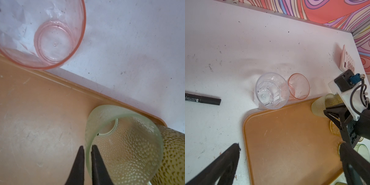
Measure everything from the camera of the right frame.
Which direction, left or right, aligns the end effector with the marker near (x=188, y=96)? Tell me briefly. left
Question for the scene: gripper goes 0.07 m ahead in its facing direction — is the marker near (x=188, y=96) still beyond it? Yes.
